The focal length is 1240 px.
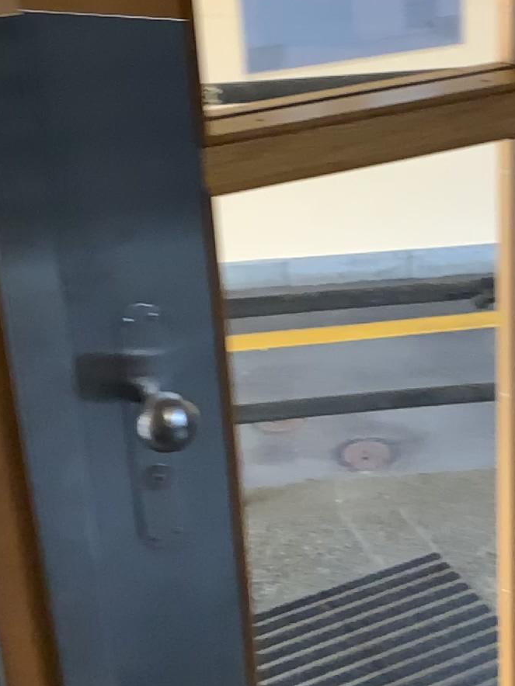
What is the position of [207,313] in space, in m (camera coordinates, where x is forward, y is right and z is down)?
(1.05, -0.04, -0.03)

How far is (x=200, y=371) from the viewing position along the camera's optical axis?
1.06 meters

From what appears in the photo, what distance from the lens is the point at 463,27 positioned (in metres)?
1.12

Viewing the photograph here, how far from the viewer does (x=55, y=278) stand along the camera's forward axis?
3.27 feet

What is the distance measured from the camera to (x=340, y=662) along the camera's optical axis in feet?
7.36

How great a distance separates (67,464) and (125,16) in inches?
14.8

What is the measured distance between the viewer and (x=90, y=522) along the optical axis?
1.09m

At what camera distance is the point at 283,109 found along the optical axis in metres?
1.04

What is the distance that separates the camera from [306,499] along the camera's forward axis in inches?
110

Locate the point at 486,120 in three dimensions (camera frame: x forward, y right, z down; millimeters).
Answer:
(1082, 203, -197)

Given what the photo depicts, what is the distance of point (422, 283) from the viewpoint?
2.55 m

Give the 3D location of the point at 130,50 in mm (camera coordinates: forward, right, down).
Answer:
(944, -96, -222)

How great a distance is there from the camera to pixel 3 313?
100 cm
